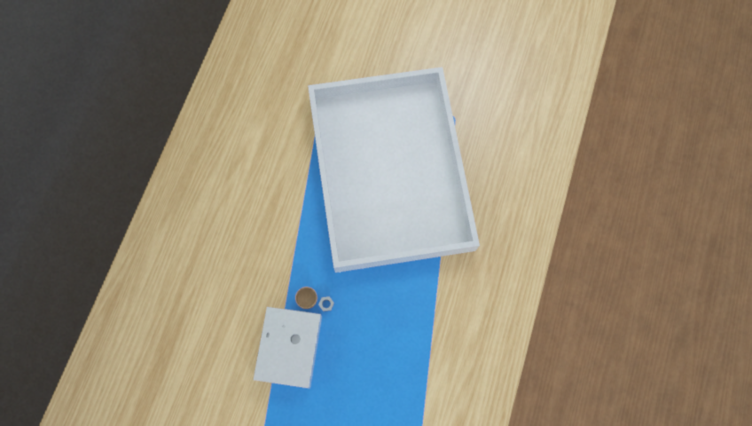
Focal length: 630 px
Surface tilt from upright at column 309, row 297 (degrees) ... 90
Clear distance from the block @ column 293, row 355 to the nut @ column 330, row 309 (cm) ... 0.7
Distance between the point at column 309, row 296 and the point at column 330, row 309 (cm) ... 3.7
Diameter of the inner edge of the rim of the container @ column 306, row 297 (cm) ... 2.9
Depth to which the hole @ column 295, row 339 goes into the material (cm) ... 1.6
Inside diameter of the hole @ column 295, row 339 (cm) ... 1.4
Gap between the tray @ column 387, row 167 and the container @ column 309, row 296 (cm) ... 4.1
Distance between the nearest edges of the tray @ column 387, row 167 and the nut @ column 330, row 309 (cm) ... 3.8
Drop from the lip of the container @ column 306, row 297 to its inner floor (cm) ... 1.3
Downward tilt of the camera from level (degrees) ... 74
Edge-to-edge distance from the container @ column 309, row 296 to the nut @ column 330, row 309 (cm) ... 0.4
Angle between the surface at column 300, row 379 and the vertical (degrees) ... 90
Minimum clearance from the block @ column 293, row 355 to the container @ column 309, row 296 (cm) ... 0.6
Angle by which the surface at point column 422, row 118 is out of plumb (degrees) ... 90
